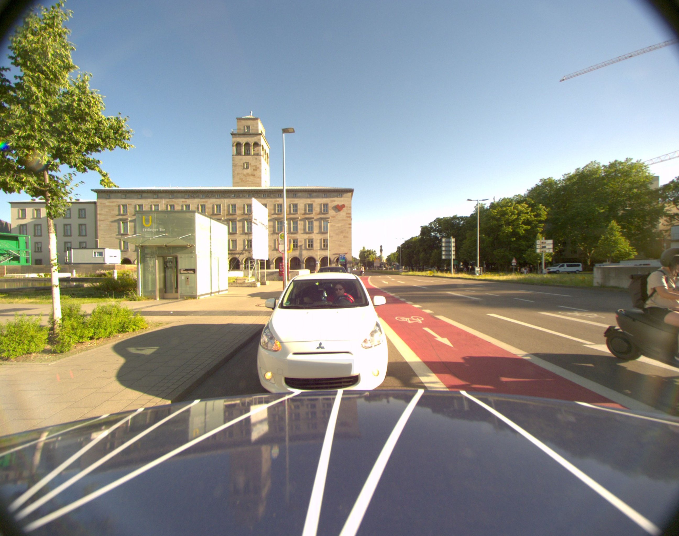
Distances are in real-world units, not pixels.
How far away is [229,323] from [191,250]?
6.17m

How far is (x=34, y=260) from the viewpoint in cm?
4741

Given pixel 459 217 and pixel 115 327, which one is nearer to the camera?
pixel 115 327

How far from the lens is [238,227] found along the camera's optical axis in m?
55.5

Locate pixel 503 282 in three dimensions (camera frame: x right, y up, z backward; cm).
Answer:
(1296, -89, -1897)

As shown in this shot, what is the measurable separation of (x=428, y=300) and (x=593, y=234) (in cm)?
6176

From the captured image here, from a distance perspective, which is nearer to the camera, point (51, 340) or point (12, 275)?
point (51, 340)

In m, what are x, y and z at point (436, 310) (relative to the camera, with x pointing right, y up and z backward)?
(3.53, -1.47, -8.84)

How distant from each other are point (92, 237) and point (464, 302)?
270 feet

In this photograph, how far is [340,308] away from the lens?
4.50 meters

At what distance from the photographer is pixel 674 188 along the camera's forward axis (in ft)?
159

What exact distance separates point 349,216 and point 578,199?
52.4m

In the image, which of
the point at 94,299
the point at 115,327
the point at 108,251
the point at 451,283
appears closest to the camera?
the point at 115,327

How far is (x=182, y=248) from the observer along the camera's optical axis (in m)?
11.2

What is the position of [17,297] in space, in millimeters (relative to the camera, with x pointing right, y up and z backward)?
(-16555, -1359, -12195)

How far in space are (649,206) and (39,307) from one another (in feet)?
289

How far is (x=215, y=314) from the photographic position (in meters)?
8.20

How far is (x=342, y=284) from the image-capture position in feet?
14.1

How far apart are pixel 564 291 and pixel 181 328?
58.3ft

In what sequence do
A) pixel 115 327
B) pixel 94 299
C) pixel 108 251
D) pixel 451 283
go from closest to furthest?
pixel 115 327 < pixel 94 299 < pixel 451 283 < pixel 108 251

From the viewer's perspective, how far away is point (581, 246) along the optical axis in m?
59.6

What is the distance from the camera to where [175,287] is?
12.8 metres
